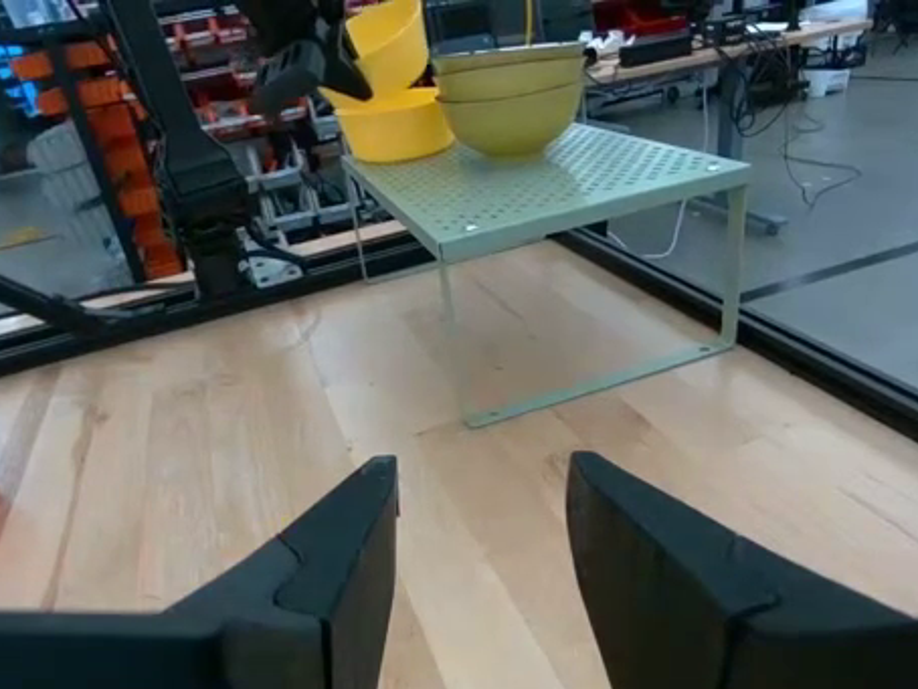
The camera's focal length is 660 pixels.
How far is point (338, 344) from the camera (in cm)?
60.0
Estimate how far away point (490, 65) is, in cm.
46.6
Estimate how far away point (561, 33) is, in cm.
281.2
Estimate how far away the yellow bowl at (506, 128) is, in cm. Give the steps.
True size ≈ 9.6 cm
Edges: (453, 131), (575, 115)
Size in pixels = sqrt((575 - 453)^2 + (131 - 115)^2) = 123 px
Distance from the camera = focal length * true size / size in pixels = 660 * 9.6 / 123 = 51.5 cm
